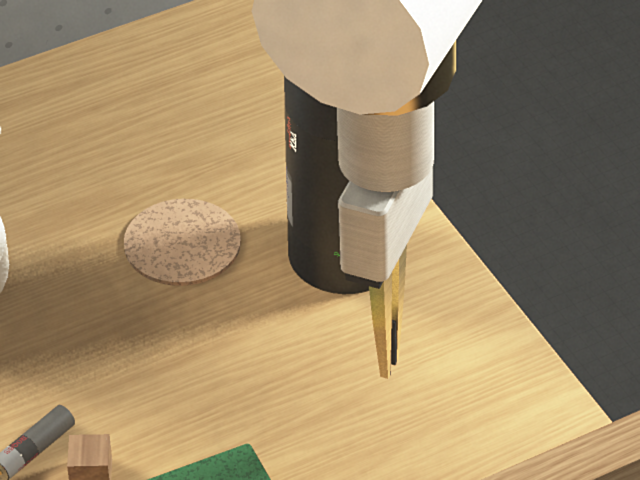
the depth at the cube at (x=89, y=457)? about 1.6m
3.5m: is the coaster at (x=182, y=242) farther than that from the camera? nope
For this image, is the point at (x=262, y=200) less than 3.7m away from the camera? yep
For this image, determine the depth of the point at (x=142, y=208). about 1.8m
